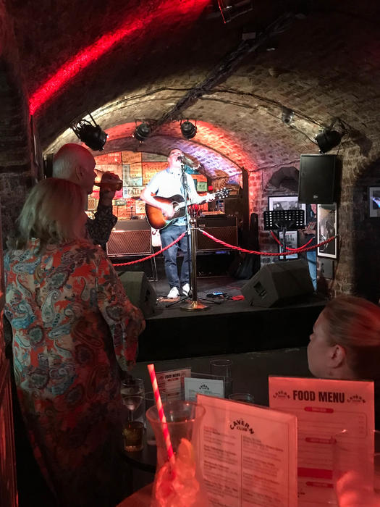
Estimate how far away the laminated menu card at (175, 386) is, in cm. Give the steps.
Endpoints: (156, 375), (191, 375)
Physical size ~ 12.1 cm
Size in pixels = 191 - 156 = 35 px
Focal length ~ 480 px
Distance = focal length * physical size / size in pixels = 480 * 12.1 / 35 = 165.9 cm
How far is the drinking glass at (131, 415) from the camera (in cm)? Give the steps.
Endpoints: (132, 377), (137, 452)
Physical size ~ 25.9 cm
Size in pixels = sqrt((137 - 132)**2 + (452 - 377)**2) = 75 px
Distance = focal length * physical size / size in pixels = 480 * 25.9 / 75 = 165.8 cm
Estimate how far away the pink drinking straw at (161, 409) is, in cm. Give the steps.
Endpoints: (150, 364), (172, 464)
Physical size ~ 19.5 cm
Size in pixels = sqrt((172 - 150)**2 + (464 - 364)**2) = 102 px
Distance = focal length * physical size / size in pixels = 480 * 19.5 / 102 = 91.8 cm
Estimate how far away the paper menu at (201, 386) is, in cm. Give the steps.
Endpoints: (183, 388), (224, 386)
Physical size ~ 13.8 cm
Size in pixels = sqrt((224 - 183)**2 + (388 - 386)**2) = 41 px
Distance = focal length * physical size / size in pixels = 480 * 13.8 / 41 = 161.6 cm
